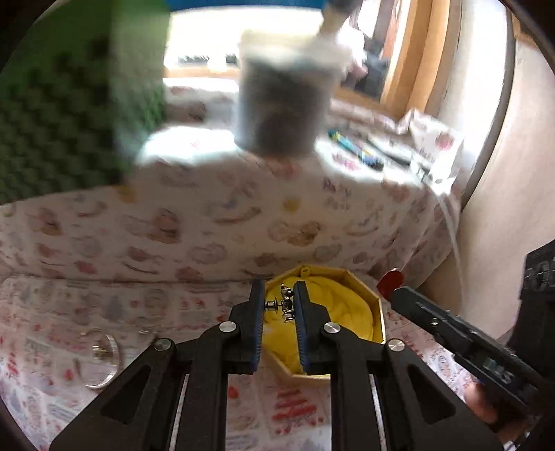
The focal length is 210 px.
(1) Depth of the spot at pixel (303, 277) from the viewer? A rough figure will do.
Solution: 9 in
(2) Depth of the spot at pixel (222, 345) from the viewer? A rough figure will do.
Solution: 3 in
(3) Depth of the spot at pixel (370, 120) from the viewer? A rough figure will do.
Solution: 10 in
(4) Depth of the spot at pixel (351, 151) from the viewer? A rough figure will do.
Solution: 8 in
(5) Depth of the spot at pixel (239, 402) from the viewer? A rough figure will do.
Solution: 5 in
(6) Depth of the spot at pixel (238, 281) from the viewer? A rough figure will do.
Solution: 9 in
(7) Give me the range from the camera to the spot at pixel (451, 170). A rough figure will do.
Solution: 9 in
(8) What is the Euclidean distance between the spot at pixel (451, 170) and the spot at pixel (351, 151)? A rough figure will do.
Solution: 7 in
